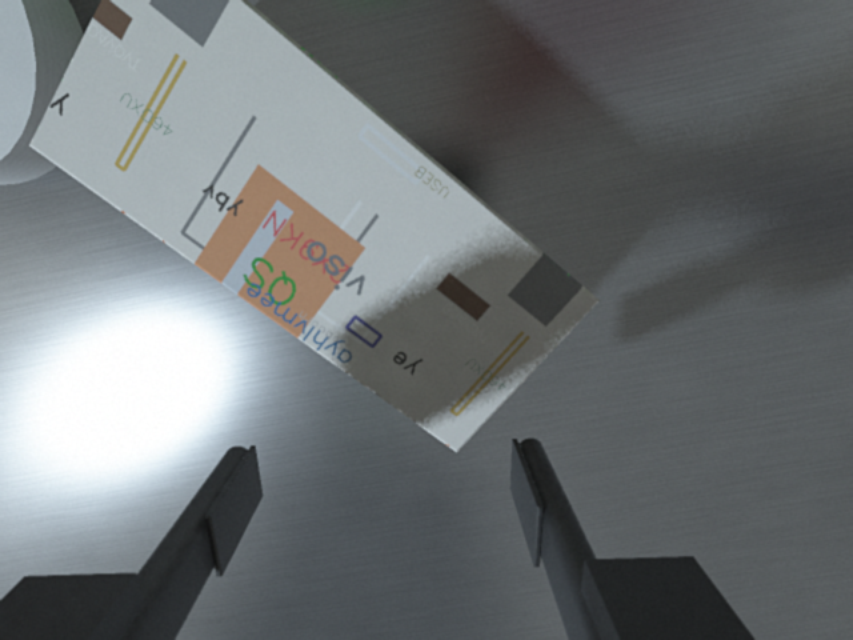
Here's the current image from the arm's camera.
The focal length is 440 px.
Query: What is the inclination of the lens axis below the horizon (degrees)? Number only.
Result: 74
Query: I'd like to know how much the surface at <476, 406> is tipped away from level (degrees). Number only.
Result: 0
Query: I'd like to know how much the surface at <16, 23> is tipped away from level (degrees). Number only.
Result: 0
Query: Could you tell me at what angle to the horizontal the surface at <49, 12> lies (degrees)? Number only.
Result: 90
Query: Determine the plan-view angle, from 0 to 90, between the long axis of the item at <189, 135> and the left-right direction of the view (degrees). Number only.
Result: 39
